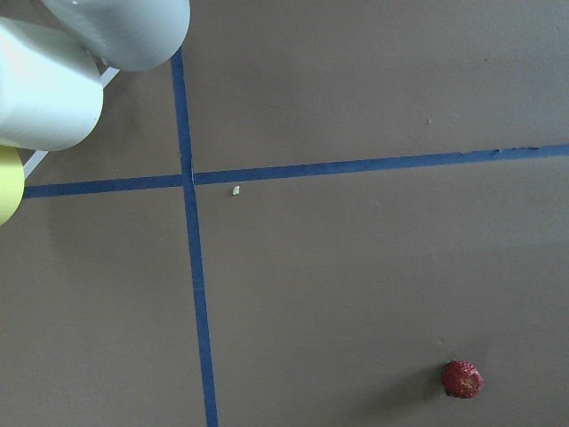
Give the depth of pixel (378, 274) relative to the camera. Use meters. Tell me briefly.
The camera sees pixel (378, 274) at a depth of 0.355 meters.

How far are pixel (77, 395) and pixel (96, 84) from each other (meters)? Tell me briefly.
Pixel (77, 395) and pixel (96, 84) are 0.259 meters apart.

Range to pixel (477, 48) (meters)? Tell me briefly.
Pixel (477, 48) sits 0.346 meters from the camera.

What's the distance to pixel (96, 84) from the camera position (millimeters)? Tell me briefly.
The camera sees pixel (96, 84) at a depth of 257 millimeters.

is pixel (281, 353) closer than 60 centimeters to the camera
yes

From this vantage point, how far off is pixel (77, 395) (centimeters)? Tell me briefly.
Seen from the camera, pixel (77, 395) lies at a depth of 35.0 centimeters.

